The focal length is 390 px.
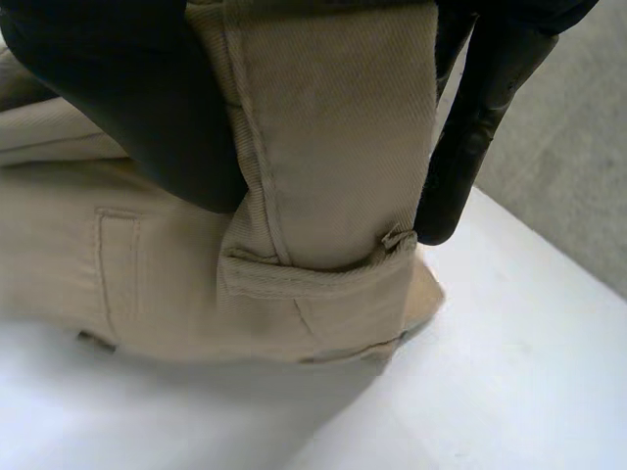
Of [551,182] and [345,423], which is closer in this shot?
[345,423]

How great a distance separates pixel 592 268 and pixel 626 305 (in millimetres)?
70

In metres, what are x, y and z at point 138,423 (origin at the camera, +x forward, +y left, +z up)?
(0.336, 0.150, -0.168)

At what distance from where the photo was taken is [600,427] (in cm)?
42.7

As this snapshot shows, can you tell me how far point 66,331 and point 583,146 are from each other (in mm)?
758

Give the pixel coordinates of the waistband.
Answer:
(323, 117)

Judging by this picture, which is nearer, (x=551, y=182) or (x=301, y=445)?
(x=301, y=445)

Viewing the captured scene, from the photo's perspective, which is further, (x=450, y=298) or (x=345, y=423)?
(x=450, y=298)

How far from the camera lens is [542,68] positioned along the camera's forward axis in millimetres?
639

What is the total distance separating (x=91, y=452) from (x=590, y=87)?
79.4 cm

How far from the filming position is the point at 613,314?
0.571 metres

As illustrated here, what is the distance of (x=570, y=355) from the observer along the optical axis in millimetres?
492

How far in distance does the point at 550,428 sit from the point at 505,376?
6.4 centimetres

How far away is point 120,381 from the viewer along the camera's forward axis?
356 mm

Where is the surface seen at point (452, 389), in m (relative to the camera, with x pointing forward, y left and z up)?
(0.422, -0.156, -0.173)

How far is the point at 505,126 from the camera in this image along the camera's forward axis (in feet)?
2.274

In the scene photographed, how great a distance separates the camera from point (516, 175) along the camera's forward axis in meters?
0.692

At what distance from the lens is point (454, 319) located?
1.615 ft
